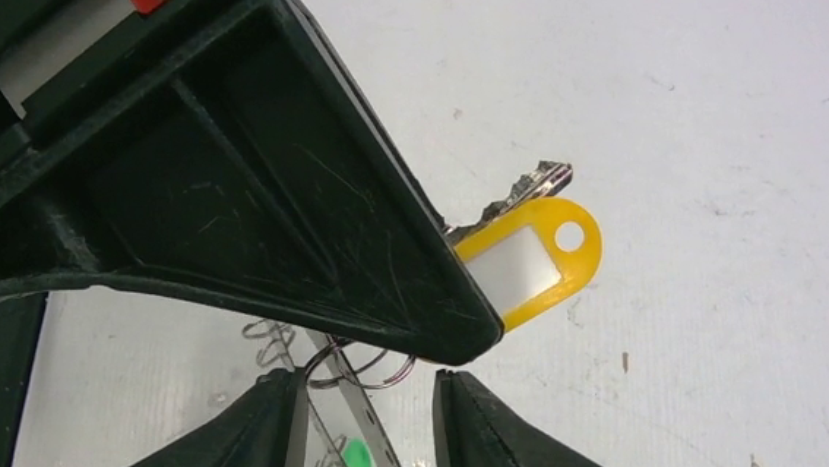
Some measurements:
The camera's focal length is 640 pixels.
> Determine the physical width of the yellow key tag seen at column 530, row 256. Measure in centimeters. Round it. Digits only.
3
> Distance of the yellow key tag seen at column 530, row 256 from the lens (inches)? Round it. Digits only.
5
